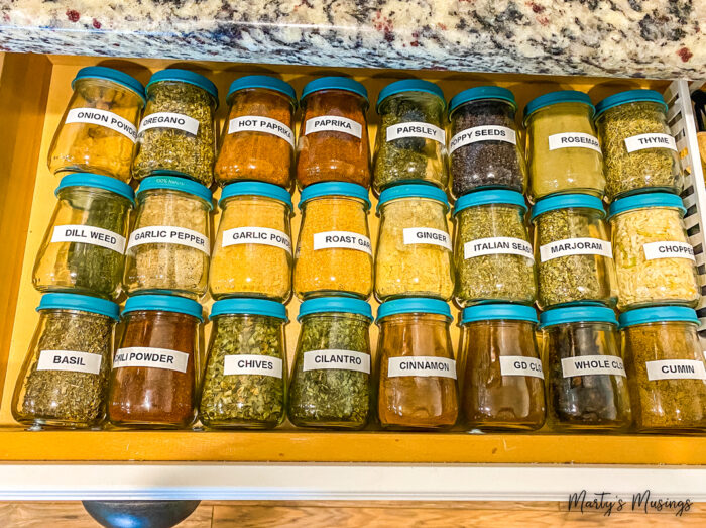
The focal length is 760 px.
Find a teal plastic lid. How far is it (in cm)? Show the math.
Position in the image: (79, 304)
Endpoints: (39, 301), (119, 309)
Size in pixels = sqrt((119 - 39)^2 + (309 - 301)^2) = 80 px
Actual size: about 5.3 cm
Depth = focal length * actual size / size in pixels = 760 * 5.3 / 80 = 50.4 cm
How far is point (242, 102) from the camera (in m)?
0.562
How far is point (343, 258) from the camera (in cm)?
51.5
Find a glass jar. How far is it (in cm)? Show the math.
Position in the image: (67, 362)
Endpoints: (47, 425), (87, 297)
Size in pixels = sqrt((87 - 47)^2 + (425 - 297)^2) = 134 px
Actual size: about 8.7 cm
Depth = focal length * actual size / size in pixels = 760 * 8.7 / 134 = 49.3 cm
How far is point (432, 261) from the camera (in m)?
0.518
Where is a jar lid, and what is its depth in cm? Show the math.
Position in the image: (659, 315)
Endpoints: (619, 317), (695, 313)
Size in pixels = sqrt((695 - 619)^2 + (317 - 313)^2) = 76 px
Actual size: about 5.1 cm
Depth = focal length * actual size / size in pixels = 760 * 5.1 / 76 = 51.0 cm
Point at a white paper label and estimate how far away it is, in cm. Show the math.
Position in the image: (168, 237)
Endpoints: (130, 234), (208, 240)
Size in pixels = sqrt((208 - 130)^2 + (240 - 234)^2) = 78 px
Actual size: about 5.3 cm
Depth = focal length * actual size / size in pixels = 760 * 5.3 / 78 = 51.6 cm
